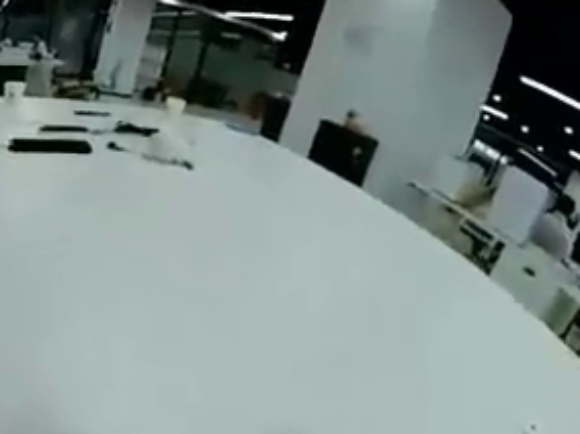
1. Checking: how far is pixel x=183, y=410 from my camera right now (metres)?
roughly 0.27 m
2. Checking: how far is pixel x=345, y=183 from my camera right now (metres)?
roughly 1.43 m
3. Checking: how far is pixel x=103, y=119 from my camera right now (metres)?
roughly 1.13 m
